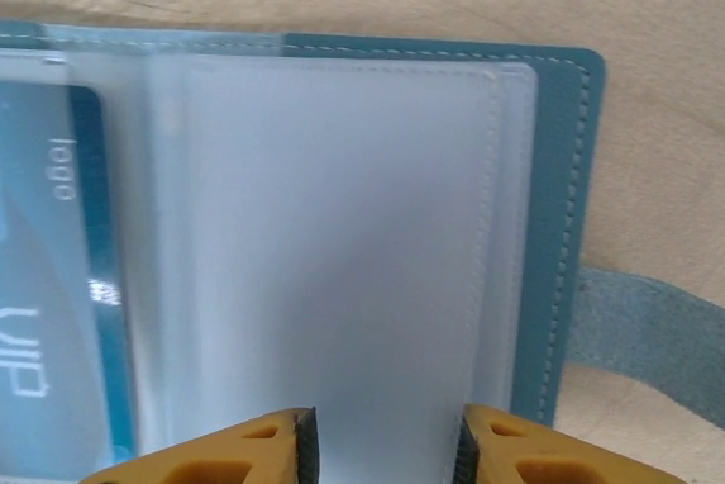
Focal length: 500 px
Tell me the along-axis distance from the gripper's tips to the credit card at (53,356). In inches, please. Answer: about 0.5 inches
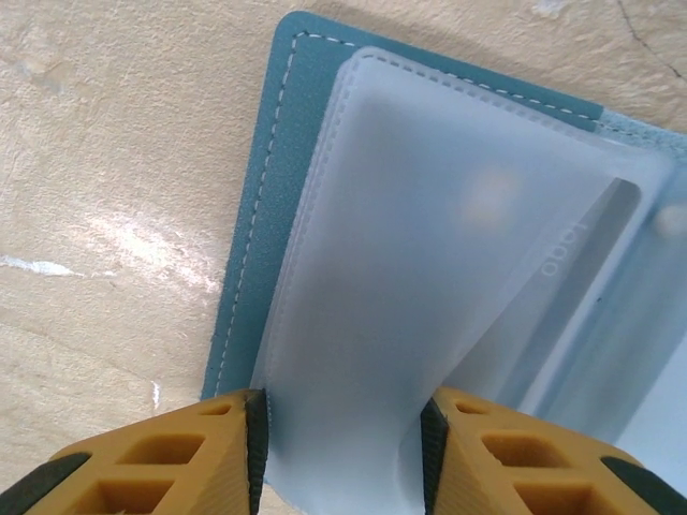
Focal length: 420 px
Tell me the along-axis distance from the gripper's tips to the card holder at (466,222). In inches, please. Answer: about 0.3 inches
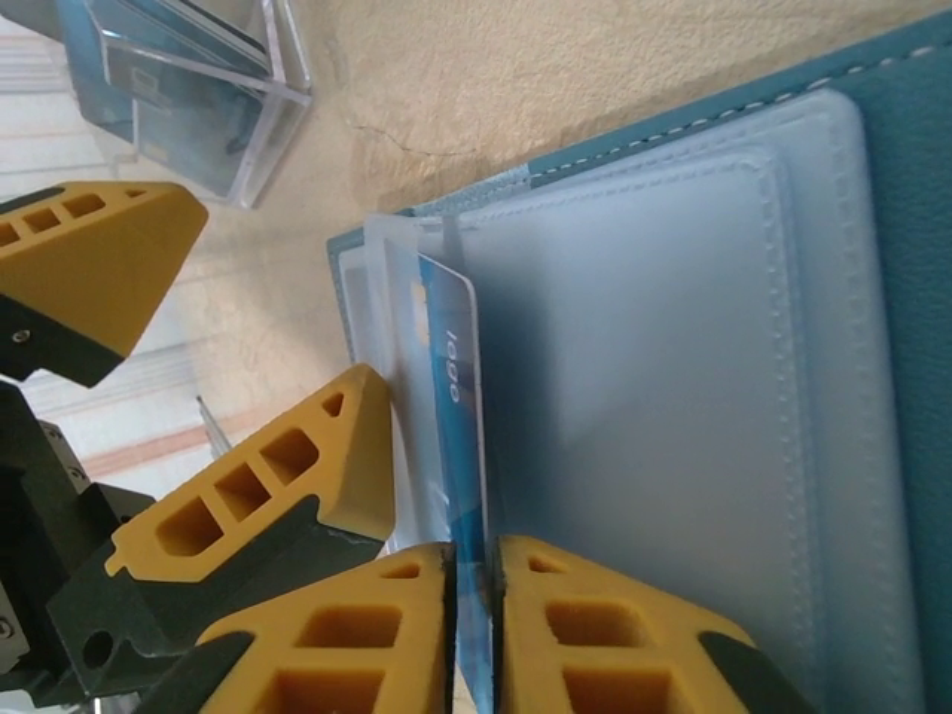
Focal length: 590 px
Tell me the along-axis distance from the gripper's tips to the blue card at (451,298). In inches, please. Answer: about 0.8 inches
